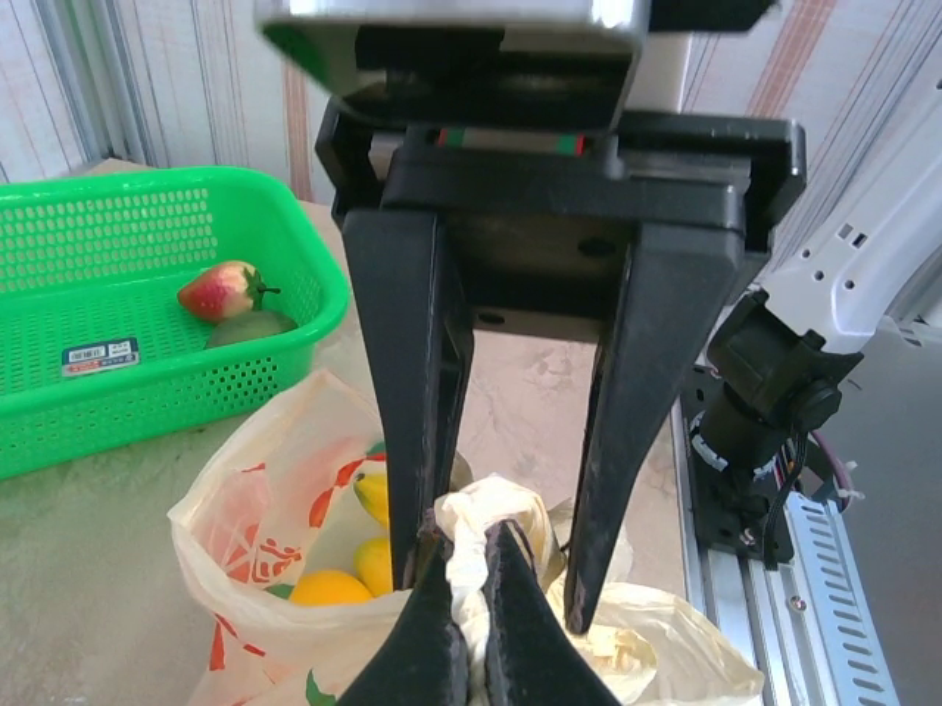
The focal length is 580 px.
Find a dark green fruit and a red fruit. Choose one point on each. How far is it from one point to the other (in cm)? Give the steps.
Dark green fruit: at (253, 324), depth ~ 44.1 cm
Red fruit: at (227, 290), depth ~ 48.5 cm
Offset across the image ~ 5.0 cm
Depth offset = 48.5 - 44.1 = 4.4 cm
Straight-line distance = sqrt(offset across the image**2 + depth offset**2) = sqrt(5.0**2 + 4.4**2) = 6.7 cm
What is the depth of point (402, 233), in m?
0.12
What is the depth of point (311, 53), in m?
0.07
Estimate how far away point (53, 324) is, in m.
0.49
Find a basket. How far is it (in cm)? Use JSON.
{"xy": [99, 250], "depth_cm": 51.8}
